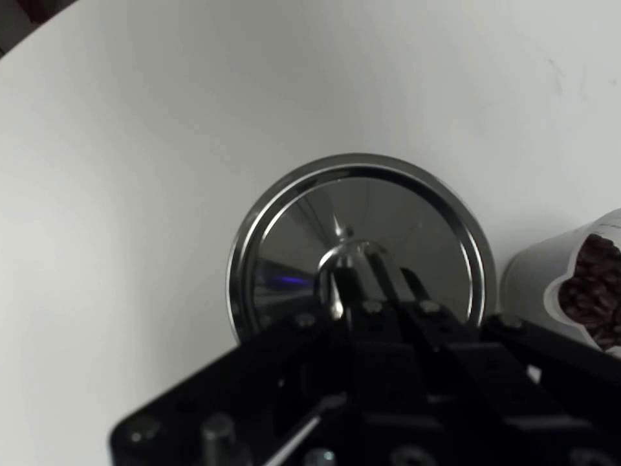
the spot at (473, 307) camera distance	20.0 cm
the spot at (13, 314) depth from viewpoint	30.4 cm
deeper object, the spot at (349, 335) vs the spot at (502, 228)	the spot at (502, 228)
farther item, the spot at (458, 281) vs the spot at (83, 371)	the spot at (83, 371)
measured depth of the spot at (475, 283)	20.0 cm
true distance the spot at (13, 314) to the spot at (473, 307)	28.5 cm
